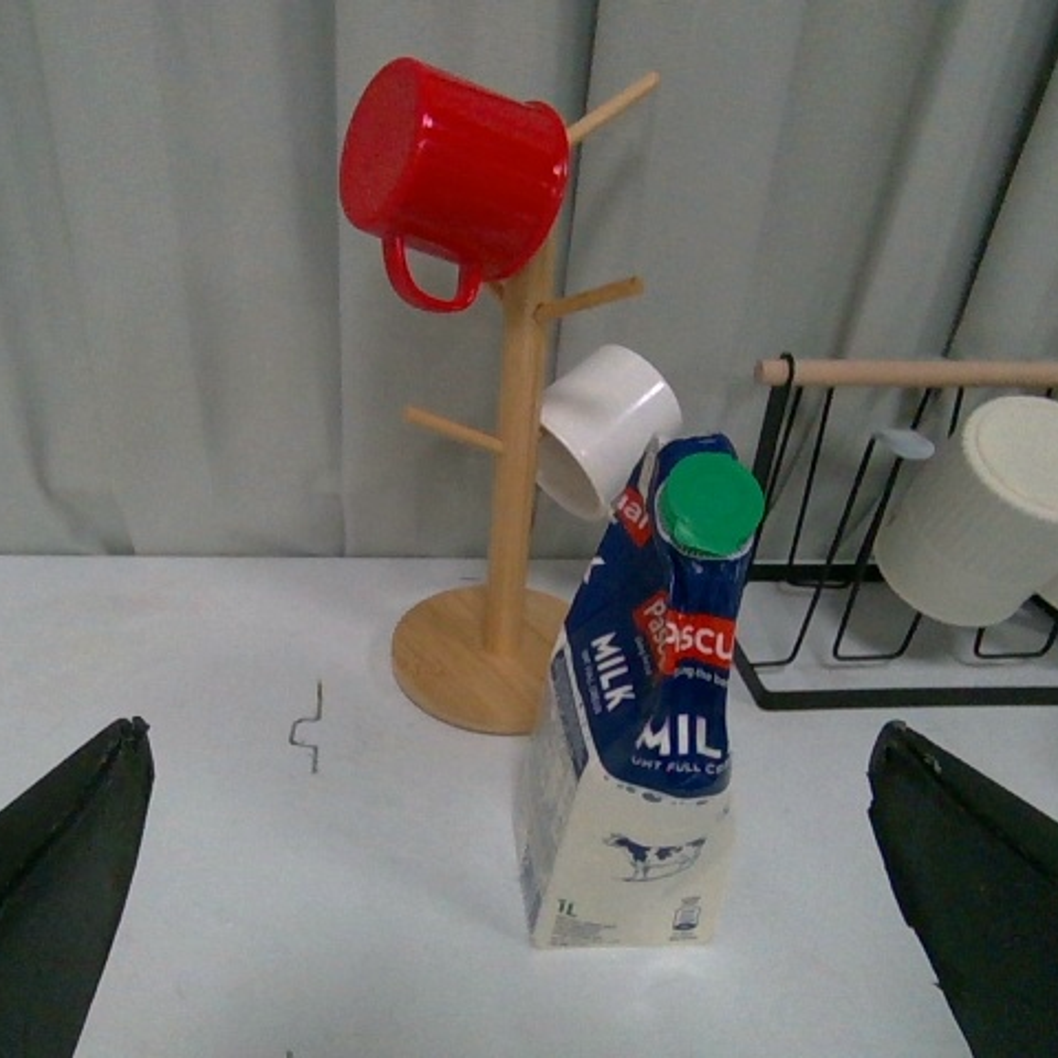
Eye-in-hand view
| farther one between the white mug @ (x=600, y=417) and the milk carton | the white mug |
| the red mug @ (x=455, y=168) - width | 8.8 cm |
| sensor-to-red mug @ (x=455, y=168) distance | 31.9 cm |
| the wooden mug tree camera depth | 49.8 cm |
